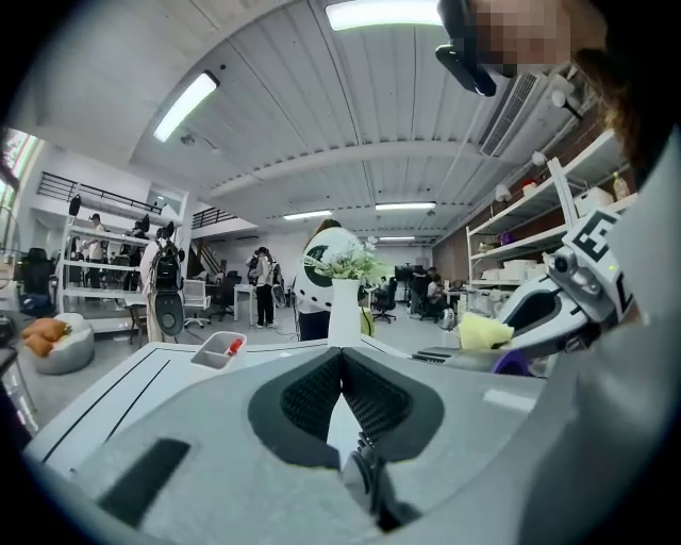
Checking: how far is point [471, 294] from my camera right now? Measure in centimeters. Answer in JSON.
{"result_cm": 237}
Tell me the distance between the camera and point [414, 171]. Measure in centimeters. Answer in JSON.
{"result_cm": 256}
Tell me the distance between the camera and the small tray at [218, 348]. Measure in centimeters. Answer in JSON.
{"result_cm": 32}
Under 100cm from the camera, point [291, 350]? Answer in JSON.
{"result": true}
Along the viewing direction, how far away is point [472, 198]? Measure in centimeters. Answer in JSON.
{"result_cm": 309}
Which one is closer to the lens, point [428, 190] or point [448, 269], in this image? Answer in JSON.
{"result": "point [428, 190]"}
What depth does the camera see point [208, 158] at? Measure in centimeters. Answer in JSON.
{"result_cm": 196}
